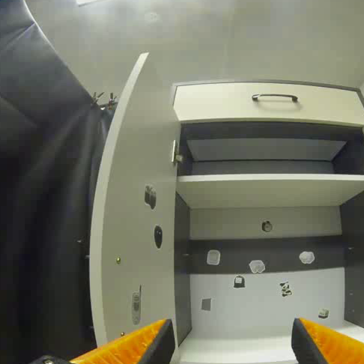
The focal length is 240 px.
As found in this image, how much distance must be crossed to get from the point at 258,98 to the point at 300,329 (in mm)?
582

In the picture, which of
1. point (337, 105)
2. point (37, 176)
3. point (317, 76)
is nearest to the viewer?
point (337, 105)

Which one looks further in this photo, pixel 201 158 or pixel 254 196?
pixel 201 158

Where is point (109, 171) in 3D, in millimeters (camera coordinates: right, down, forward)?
(-78, -14, 250)

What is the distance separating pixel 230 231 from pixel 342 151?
44.1 centimetres

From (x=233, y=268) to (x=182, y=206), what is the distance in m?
0.251

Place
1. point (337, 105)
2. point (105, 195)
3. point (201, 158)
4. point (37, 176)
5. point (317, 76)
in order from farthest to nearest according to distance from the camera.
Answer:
point (317, 76) > point (201, 158) > point (37, 176) > point (337, 105) > point (105, 195)

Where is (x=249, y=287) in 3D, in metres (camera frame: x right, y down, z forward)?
(0.186, 0.343, 0.601)

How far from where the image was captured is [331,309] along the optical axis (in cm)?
51.5

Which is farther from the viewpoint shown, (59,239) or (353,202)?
(59,239)

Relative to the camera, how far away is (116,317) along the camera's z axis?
20.6 cm

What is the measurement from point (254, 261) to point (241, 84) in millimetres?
570

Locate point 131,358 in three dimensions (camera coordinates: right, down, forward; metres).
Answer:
(-0.033, 0.098, 0.089)

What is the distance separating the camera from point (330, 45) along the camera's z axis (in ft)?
3.842

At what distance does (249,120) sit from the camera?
0.546 metres

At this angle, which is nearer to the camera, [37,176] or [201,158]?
[37,176]

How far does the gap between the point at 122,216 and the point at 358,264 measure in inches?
23.51

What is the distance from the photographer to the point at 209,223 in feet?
2.287

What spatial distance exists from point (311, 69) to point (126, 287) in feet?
6.230

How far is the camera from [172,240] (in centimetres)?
44.2

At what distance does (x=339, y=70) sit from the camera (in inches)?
54.20

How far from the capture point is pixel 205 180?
1.714ft

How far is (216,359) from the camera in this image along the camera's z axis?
0.360 metres
